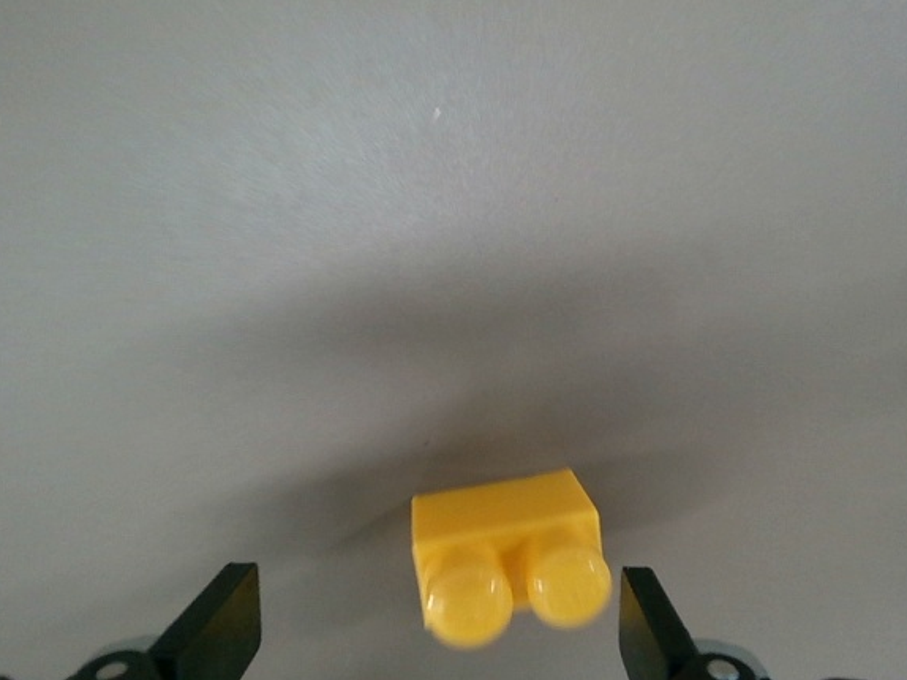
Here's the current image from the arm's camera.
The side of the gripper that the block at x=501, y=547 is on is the right.
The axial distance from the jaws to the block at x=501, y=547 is 3.5 cm.
